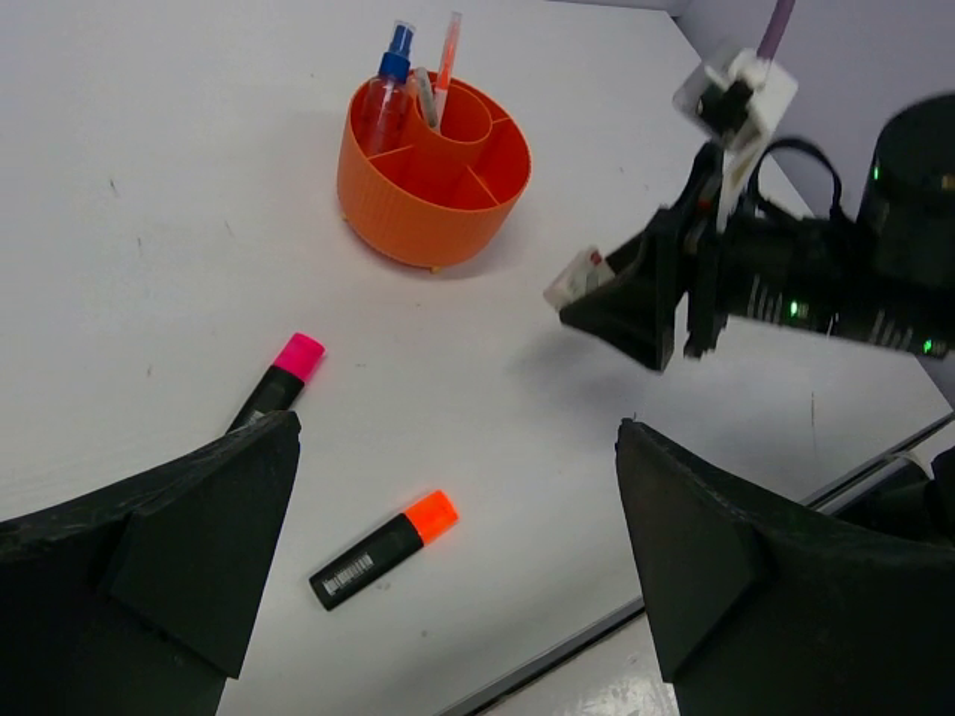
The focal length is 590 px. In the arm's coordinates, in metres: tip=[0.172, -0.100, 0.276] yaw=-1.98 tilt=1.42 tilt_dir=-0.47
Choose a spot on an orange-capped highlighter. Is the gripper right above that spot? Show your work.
Orange-capped highlighter: at (384, 548)
Going straight down, the gripper lands at: (321, 585)
Error right in the picture ≈ 0.036 m
Error up in the picture ≈ 0.024 m
Picture right, in the arm's axes = (cos(yaw), sin(yaw)) = (cos(-1.98), sin(-1.98)) = (-0.398, -0.917)
Picture up, in the arm's axes = (-sin(yaw), cos(yaw)) = (0.917, -0.398)
Move = error right × picture right + error up × picture up = 0.036 × (-0.398, -0.917) + 0.024 × (0.917, -0.398) = (0.008, -0.043) m
Goal = tip + move = (0.172, -0.100) + (0.008, -0.043) = (0.180, -0.143) m
Length of the move = √(0.008² + (-0.043)²) = 0.044 m
Lined up (within 0.02 m)? 0.044 ≥ 0.02, so no
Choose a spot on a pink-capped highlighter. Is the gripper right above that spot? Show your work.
Pink-capped highlighter: at (281, 381)
Going straight down, the gripper lands at: (321, 585)
Error right in the picture ≈ -0.046 m
Error up in the picture ≈ 0.128 m
Picture right, in the arm's axes = (cos(yaw), sin(yaw)) = (cos(-1.98), sin(-1.98)) = (-0.398, -0.917)
Picture up, in the arm's axes = (-sin(yaw), cos(yaw)) = (0.917, -0.398)
Move = error right × picture right + error up × picture up = -0.046 × (-0.398, -0.917) + 0.128 × (0.917, -0.398) = (0.136, -0.009) m
Goal = tip + move = (0.172, -0.100) + (0.136, -0.009) = (0.308, -0.109) m
Length of the move = √(0.136² + (-0.009)²) = 0.136 m
Lined up (within 0.02 m)? 0.136 ≥ 0.02, so no
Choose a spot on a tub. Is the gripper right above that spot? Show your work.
Tub: at (433, 157)
Going straight down, the gripper lands at: (321, 585)
Error right in the picture ≈ 0.029 m
Error up in the picture ≈ 0.286 m
Picture right, in the arm's axes = (cos(yaw), sin(yaw)) = (cos(-1.98), sin(-1.98)) = (-0.398, -0.917)
Picture up, in the arm's axes = (-sin(yaw), cos(yaw)) = (0.917, -0.398)
Move = error right × picture right + error up × picture up = 0.029 × (-0.398, -0.917) + 0.286 × (0.917, -0.398) = (0.251, -0.140) m
Goal = tip + move = (0.172, -0.100) + (0.251, -0.140) = (0.423, -0.240) m
Length of the move = √(0.251² + (-0.140)²) = 0.287 m
Lined up (within 0.02 m)? 0.287 ≥ 0.02, so no
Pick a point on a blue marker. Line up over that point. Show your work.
Blue marker: at (393, 75)
Going straight down, the gripper lands at: (321, 585)
Error right in the picture ≈ -0.009 m (measured parallel to the ground, though from here the point appears right of the landing spot)
Error up in the picture ≈ 0.355 m
Picture right, in the arm's axes = (cos(yaw), sin(yaw)) = (cos(-1.98), sin(-1.98)) = (-0.398, -0.917)
Picture up, in the arm's axes = (-sin(yaw), cos(yaw)) = (0.917, -0.398)
Move = error right × picture right + error up × picture up = -0.009 × (-0.398, -0.917) + 0.355 × (0.917, -0.398) = (0.329, -0.133) m
Goal = tip + move = (0.172, -0.100) + (0.329, -0.133) = (0.501, -0.233) m
Length of the move = √(0.329² + (-0.133)²) = 0.355 m
Lined up before moving (within 0.02 m)? 0.355 ≥ 0.02, so no
